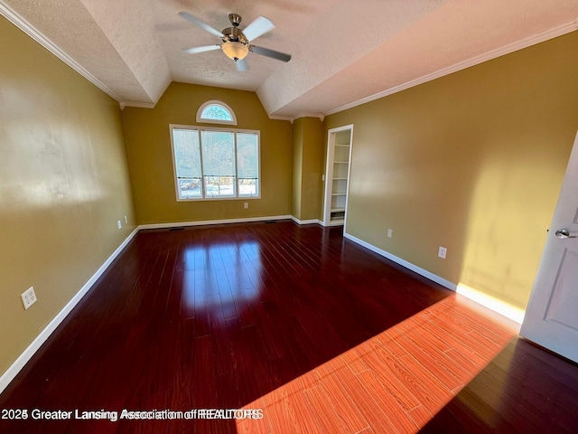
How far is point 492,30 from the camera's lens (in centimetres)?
173

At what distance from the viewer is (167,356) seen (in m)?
1.67

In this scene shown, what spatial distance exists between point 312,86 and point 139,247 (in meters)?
3.66

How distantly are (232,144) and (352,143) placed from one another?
2.53 m

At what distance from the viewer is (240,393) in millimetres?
1411

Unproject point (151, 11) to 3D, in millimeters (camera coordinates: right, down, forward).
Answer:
(-1367, -2040, 2260)

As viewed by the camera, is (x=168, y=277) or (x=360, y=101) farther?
(x=360, y=101)

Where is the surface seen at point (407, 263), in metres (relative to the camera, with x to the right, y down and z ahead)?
(1.64, 0.64, 3.15)

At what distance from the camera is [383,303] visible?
2.37m

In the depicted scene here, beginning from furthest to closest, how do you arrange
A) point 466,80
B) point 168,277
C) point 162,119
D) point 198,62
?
point 162,119 > point 198,62 > point 168,277 > point 466,80

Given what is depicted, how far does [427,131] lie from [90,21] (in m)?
3.35

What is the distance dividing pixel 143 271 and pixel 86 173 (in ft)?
4.40

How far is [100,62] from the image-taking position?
241cm

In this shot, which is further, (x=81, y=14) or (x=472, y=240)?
(x=472, y=240)

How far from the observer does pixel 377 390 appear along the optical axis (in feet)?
4.75

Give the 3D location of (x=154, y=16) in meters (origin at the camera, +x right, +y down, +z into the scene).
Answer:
(-1.39, -2.07, 2.35)

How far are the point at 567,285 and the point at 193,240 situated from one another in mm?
4457

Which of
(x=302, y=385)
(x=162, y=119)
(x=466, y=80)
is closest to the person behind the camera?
(x=302, y=385)

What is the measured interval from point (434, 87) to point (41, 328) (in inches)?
173

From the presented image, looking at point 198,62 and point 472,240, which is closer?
point 472,240

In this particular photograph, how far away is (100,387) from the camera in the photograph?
1.43m

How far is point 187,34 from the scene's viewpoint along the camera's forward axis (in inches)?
107

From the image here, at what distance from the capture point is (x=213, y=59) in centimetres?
329
